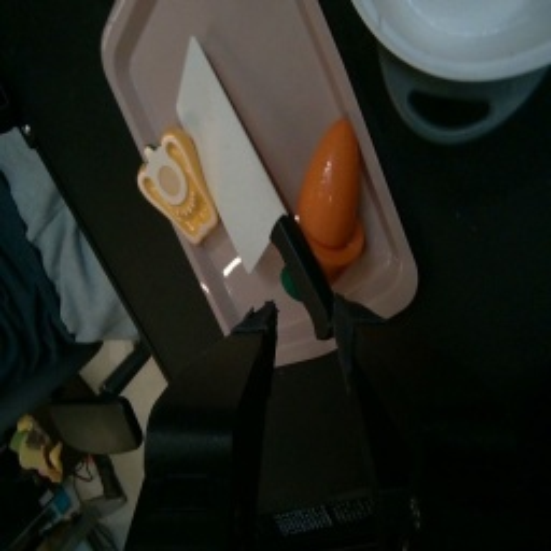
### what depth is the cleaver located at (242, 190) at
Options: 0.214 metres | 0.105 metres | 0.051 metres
0.214 metres

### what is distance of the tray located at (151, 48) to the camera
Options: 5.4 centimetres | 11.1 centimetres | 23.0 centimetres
23.0 centimetres

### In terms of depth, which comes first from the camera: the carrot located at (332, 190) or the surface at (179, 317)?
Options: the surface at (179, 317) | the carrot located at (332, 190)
the carrot located at (332, 190)

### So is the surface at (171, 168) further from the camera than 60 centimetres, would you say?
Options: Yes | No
No

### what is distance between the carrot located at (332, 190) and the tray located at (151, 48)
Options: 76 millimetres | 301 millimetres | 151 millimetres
151 millimetres

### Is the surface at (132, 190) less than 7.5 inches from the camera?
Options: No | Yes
No

